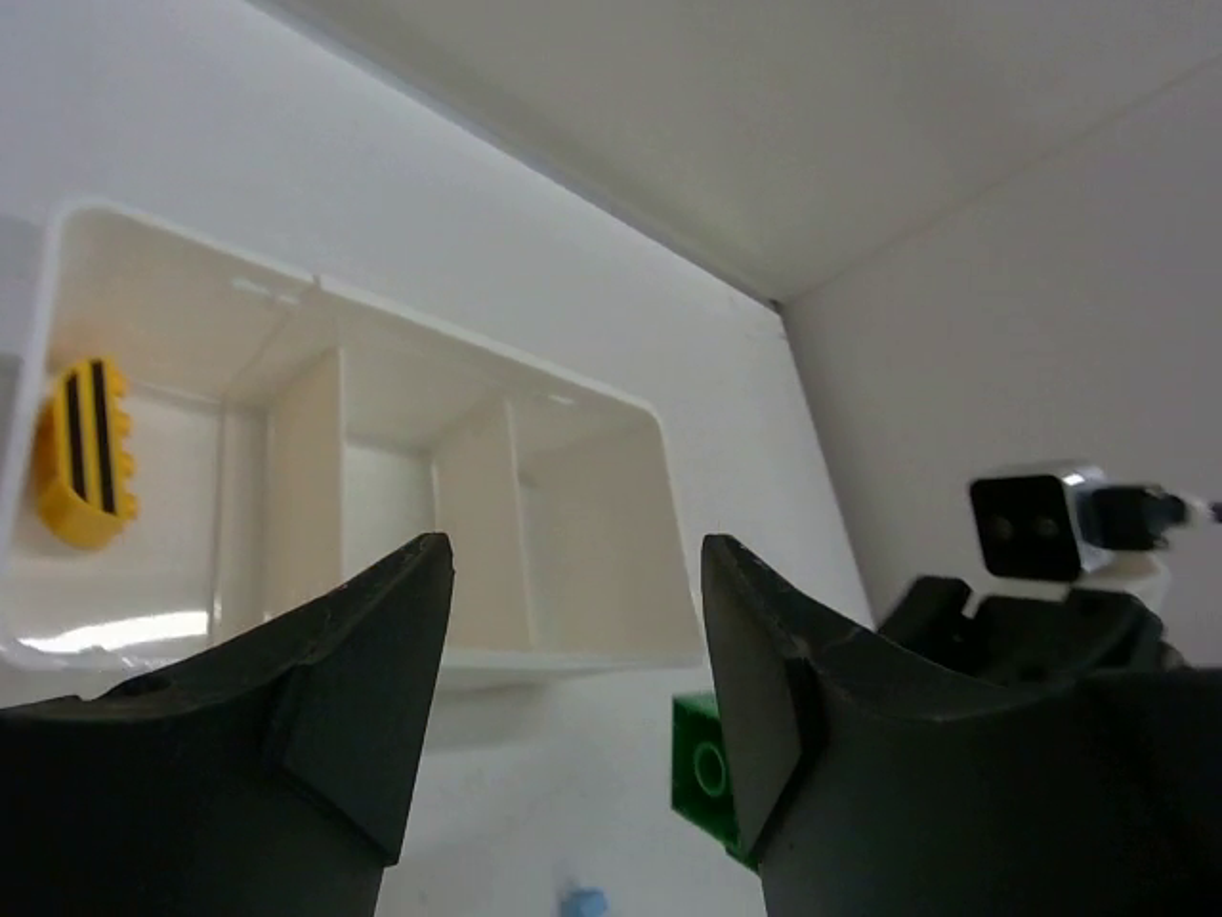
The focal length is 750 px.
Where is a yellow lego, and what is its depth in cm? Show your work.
Position in the image: (83, 467)
Endpoints: (75, 365), (91, 549)
Apparent span = √((91 − 75)² + (549 − 365)²) = 185 px
Real span ≈ 6.4 cm
Distance from the camera = focal length × real span / apparent span = 750 × 6.4 / 185 = 25.9 cm
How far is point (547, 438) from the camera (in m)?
0.407
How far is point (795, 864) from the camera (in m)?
0.081
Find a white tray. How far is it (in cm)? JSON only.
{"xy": [316, 428], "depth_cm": 29.9}
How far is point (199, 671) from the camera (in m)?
0.080
